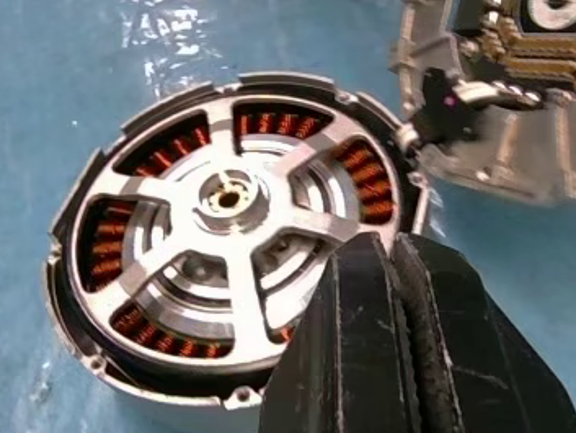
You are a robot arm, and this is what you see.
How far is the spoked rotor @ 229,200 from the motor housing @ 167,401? 0.05 m
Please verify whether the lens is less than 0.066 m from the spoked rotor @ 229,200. no
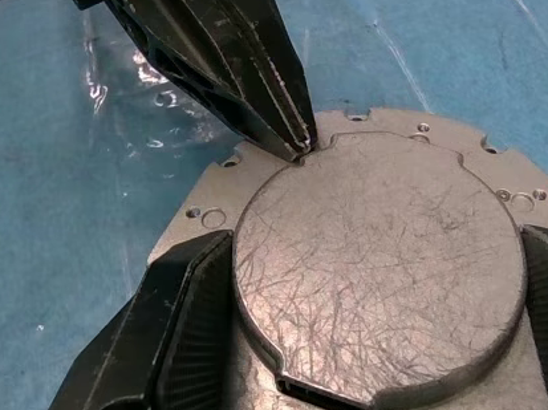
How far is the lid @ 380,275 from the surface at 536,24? 0.15 m
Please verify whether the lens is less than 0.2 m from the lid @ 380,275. yes
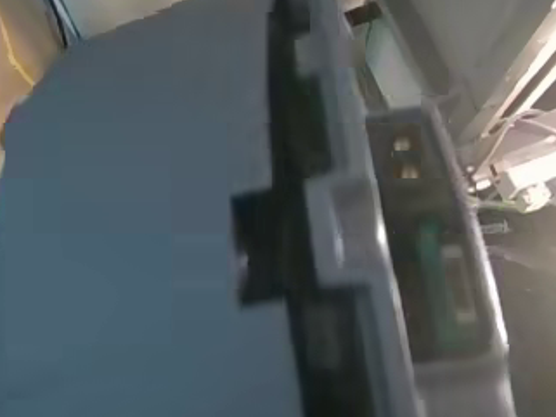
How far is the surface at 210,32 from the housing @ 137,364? 0.04 m
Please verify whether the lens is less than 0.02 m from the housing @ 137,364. no
